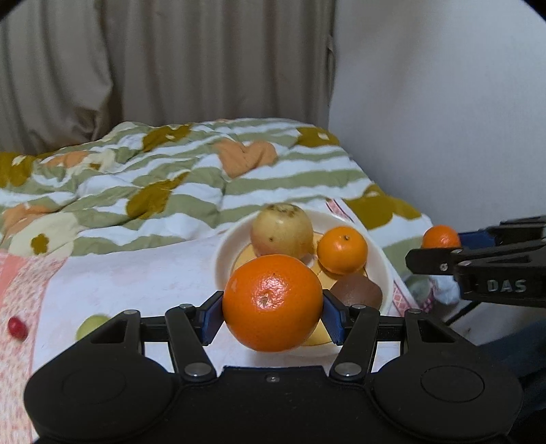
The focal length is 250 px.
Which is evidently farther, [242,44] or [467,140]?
[242,44]

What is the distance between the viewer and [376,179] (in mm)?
1001

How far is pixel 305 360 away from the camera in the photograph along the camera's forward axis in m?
0.226

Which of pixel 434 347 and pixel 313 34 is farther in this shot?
pixel 313 34

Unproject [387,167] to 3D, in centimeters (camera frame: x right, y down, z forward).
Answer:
(45.0, -28.2, 91.3)

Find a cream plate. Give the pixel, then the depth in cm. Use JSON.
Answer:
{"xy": [382, 264], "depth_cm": 27.8}

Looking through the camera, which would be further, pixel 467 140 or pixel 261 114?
pixel 261 114

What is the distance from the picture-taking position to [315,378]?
6.0 cm

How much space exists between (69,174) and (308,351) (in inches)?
39.28

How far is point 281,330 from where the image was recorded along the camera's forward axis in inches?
4.69

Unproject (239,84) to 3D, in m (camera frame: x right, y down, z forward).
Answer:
(-0.177, -0.789, 1.135)

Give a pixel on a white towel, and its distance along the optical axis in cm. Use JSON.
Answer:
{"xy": [136, 273], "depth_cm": 28.4}

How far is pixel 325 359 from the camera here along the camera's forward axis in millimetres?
227

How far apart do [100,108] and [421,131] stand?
132.1 centimetres

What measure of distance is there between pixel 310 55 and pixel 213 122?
625mm

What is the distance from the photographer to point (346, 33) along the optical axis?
2.819 ft

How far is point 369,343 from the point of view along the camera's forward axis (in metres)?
0.076

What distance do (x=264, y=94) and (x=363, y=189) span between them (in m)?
0.866

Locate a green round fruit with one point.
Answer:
[91, 326]

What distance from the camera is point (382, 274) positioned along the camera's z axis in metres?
0.274

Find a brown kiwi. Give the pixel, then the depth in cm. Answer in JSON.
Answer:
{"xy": [357, 293], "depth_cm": 23.5}
